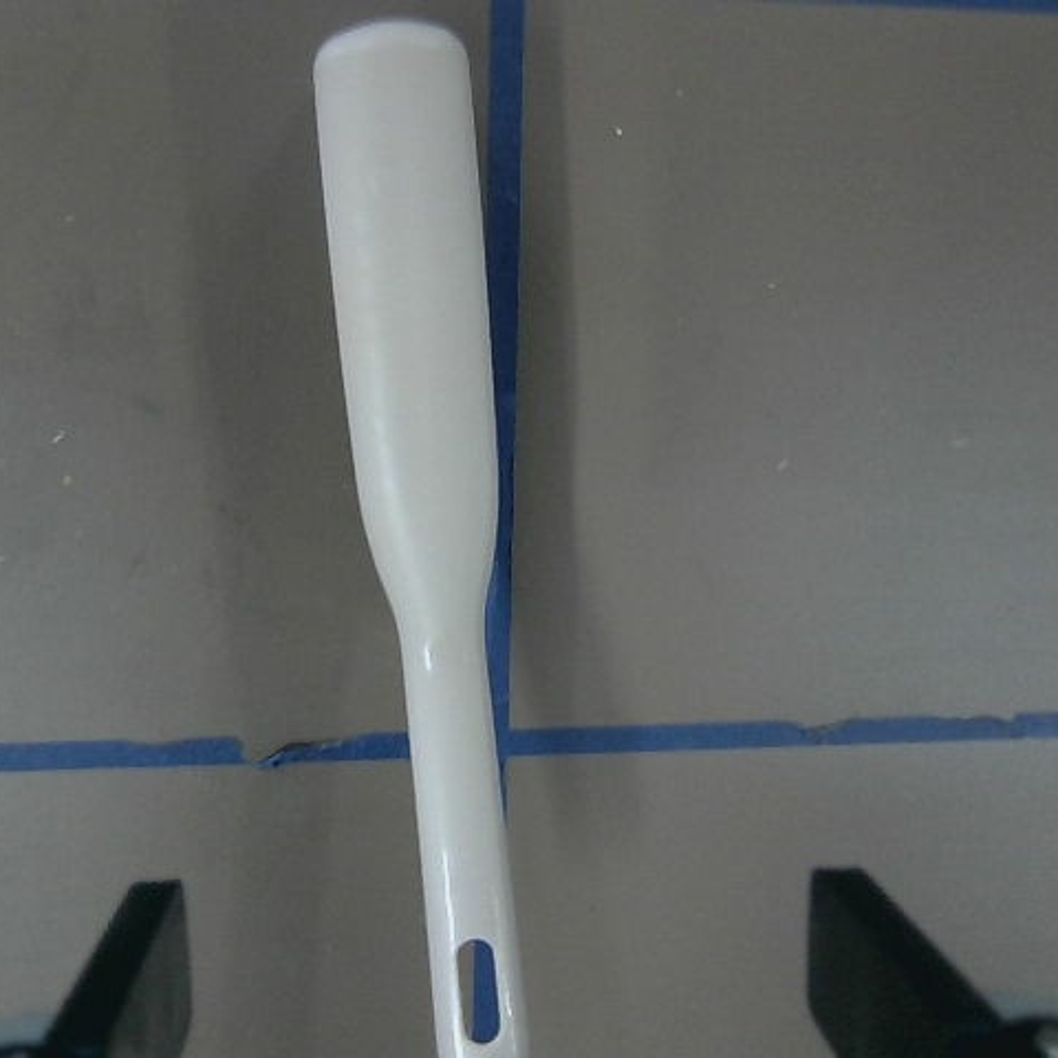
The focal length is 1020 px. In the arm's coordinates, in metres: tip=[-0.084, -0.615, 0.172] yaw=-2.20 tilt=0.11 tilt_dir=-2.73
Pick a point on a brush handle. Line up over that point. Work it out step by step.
Brush handle: pixel (393, 78)
Going straight down, the gripper lands at: (419, 677)
Error right in the picture ≈ -0.003 m
Error up in the picture ≈ 0.152 m
Picture right, in the arm's axes = (cos(yaw), sin(yaw)) = (cos(-2.20), sin(-2.20)) = (-0.589, -0.808)
Picture up, in the arm's axes = (-sin(yaw), cos(yaw)) = (0.808, -0.589)
Move = error right * picture right + error up * picture up = -0.003 * (-0.589, -0.808) + 0.152 * (0.808, -0.589) = (0.125, -0.087) m
Target = tip + move = (-0.084, -0.615) + (0.125, -0.087) = (0.041, -0.702) m
Length of the move = sqrt(0.125^2 + (-0.087)^2) = 0.152 m
Lined up already (within 0.02 m)? 0.152 >= 0.02, so no
